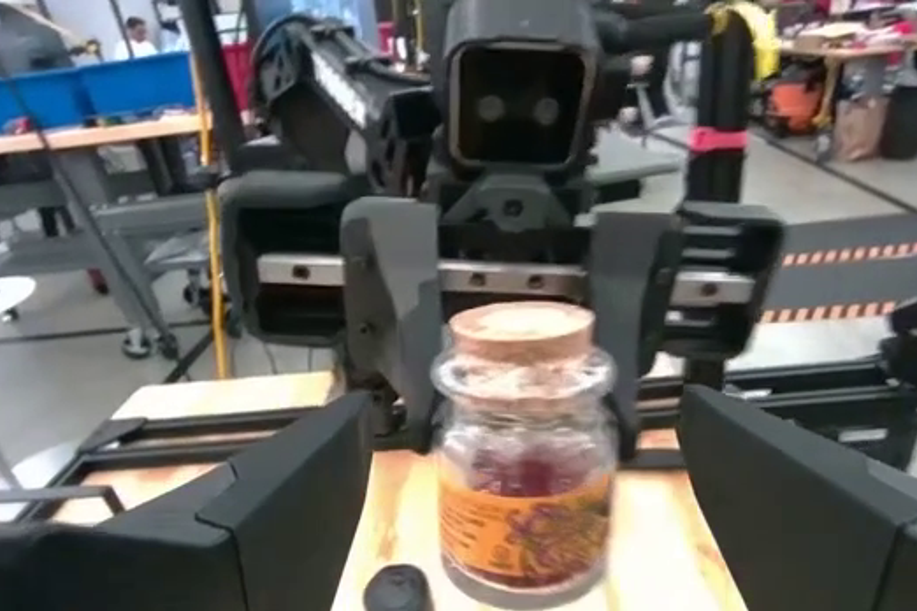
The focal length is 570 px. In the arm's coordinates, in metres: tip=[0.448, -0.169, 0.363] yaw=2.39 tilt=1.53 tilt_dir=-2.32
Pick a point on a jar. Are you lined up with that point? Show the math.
Jar: at (517, 466)
Spot straight below the gripper: (529, 420)
Offset right in the image ≈ -0.003 m
Offset up in the image ≈ -0.003 m
Image right, in the arm's axes = (cos(yaw), sin(yaw)) = (cos(2.39), sin(2.39)) = (-0.731, 0.683)
Image up, in the arm's axes = (-sin(yaw), cos(yaw)) = (-0.683, -0.731)
Move = offset right × image right + offset up × image up = -0.003 × (-0.731, 0.683) + (-0.003) × (-0.683, -0.731) = (0.004, 0.000) m
Goal = tip + move = (0.448, -0.169) + (0.004, 0.000) = (0.452, -0.169) m
Distance to move = √(0.004² + 0.000²) = 0.004 m
Lined up (within 0.02 m)? 0.004 < 0.02, so yes
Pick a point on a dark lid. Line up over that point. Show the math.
Dark lid: at (389, 596)
Spot straight below the gripper: (529, 420)
Offset right in the image ≈ -0.091 m
Offset up in the image ≈ 0.175 m, after correcting for the viewing angle (in raw pixels, the point is below the landing spot)
Image right, in the arm's axes = (cos(yaw), sin(yaw)) = (cos(2.39), sin(2.39)) = (-0.731, 0.683)
Image up, in the arm's axes = (-sin(yaw), cos(yaw)) = (-0.683, -0.731)
Move = offset right × image right + offset up × image up = -0.091 × (-0.731, 0.683) + 0.175 × (-0.683, -0.731) = (-0.053, -0.190) m
Goal = tip + move = (0.448, -0.169) + (-0.053, -0.190) = (0.395, -0.359) m
Distance to move = √((-0.053)² + (-0.190)²) = 0.197 m
Lined up before the move (within 0.02 m)? 0.197 ≥ 0.02, so no
